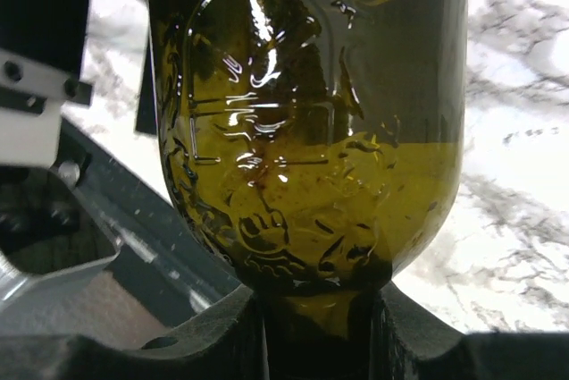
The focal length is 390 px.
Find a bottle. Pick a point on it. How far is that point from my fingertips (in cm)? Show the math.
Where the fingertips would meet: pixel (324, 266), depth ≈ 14.9 cm
Bottle: pixel (311, 87), depth ≈ 8.1 cm
Ahead = object depth − fingertip depth = 8.1 − 14.9 = -6.8 cm
Right of the fingertips ≈ 0.0 cm
Down from the fingertips ≈ -4.6 cm
Distance = √(ahead² + right² + down²) = √((-6.8)² + 0.0² + (-4.6)²) = 8.2 cm
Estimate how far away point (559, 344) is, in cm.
3.4
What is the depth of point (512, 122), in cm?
32.3
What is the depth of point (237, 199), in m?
0.089
